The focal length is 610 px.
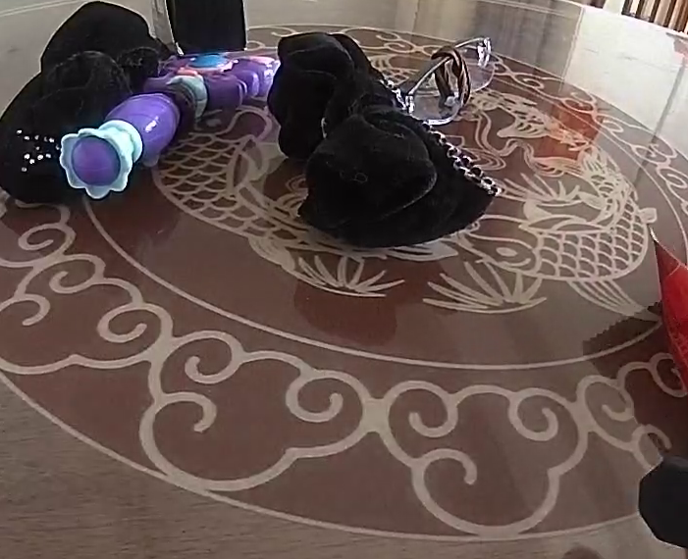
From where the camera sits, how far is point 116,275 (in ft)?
0.558

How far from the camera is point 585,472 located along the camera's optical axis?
140mm

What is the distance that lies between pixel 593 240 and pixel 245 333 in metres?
0.140

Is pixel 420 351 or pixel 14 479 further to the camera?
pixel 420 351

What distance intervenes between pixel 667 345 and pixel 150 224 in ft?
0.575

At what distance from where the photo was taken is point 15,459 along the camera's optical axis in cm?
12.1

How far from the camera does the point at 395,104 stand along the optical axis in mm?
197

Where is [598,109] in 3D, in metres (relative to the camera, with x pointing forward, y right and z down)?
(0.335, 0.153, -0.108)

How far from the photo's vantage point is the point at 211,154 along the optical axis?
22.7 cm

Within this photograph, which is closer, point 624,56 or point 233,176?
point 233,176

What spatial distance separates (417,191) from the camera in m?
0.173

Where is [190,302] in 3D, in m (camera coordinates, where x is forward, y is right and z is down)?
(0.165, -0.042, 0.006)

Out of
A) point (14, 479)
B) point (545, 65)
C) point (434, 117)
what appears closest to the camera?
point (14, 479)

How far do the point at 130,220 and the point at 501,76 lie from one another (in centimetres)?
24.3

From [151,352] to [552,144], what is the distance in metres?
0.216

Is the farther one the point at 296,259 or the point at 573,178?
the point at 573,178

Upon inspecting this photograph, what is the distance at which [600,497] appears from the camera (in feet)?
0.443

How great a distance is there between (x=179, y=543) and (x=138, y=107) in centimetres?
14.3

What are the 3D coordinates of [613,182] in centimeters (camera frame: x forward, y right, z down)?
(26.2, 12.6, -5.0)

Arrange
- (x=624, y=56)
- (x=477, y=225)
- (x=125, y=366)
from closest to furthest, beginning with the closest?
(x=125, y=366) → (x=477, y=225) → (x=624, y=56)

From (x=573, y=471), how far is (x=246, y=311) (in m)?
0.097

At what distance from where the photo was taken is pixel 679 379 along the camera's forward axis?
6.76 inches

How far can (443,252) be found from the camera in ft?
0.647
